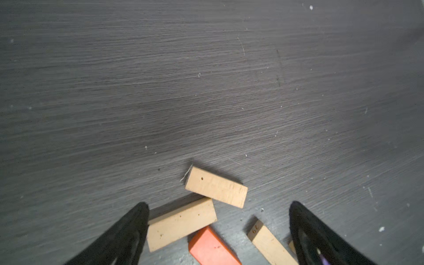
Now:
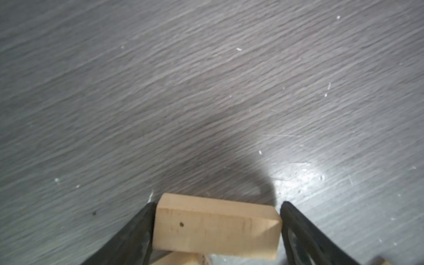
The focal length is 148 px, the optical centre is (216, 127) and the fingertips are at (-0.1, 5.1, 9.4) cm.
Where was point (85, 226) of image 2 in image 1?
[152, 176]
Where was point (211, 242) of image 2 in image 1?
[213, 191]
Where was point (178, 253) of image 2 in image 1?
[200, 196]
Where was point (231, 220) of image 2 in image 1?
[225, 182]
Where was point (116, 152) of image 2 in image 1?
[180, 140]
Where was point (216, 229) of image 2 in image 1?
[217, 185]
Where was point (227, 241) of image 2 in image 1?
[221, 192]
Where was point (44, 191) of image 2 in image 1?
[137, 151]
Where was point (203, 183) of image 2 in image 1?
[217, 165]
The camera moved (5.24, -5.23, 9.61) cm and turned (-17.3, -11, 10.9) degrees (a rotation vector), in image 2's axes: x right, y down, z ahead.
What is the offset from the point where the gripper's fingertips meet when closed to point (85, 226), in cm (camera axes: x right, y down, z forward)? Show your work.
Match in image 1: (152, 176)
Lens distortion: small
Corrected for the turn = (152, 176) rotated by (17.3, 11, -10.9) degrees = (191, 136)
Shift in x = 191 - 85 = 106 px
Pixels from centre = 191 - 216 = -25 px
Depth = (focal length × move right - pixels from centre × move ahead) / shift = (148 × 5.24 - (-25) × 9.61) / 106 = (775.52 - (-240.25)) / 106 = 1015.77 / 106 = 9.6 cm
Right of the camera ≈ -8.5 cm
Down from the camera ≈ 6.0 cm
From the fingertips = (right, down, depth) - fingertips = (-8.5, 6.0, 9.6) - (-0.1, 5.1, 9.4) = (-8.4, 0.9, 0.2) cm
Would the fingertips close on that exact spot? no
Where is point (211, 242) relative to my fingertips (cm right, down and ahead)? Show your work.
Match in image 1: (213, 191)
Lens distortion: small
Corrected for the turn = (213, 191) rotated by (17.3, 11, -10.9) degrees = (248, 140)
Shift in y = 140 - 242 = -102 px
Pixels from centre = 140 - 127 = 13 px
Depth = (focal length × move down - pixels from centre × move ahead) / shift = (148 × (-5.23) - 13 × 9.61) / (-102) = (-774.04 - 124.93) / (-102) = -898.97 / (-102) = 8.8 cm
Right of the camera ≈ -0.3 cm
Down from the camera ≈ 6.4 cm
From the fingertips = (right, down, depth) - fingertips = (-0.3, 6.4, 8.8) - (-0.1, 5.1, 9.4) = (-0.2, 1.3, -0.6) cm
Would the fingertips close on that exact spot? yes
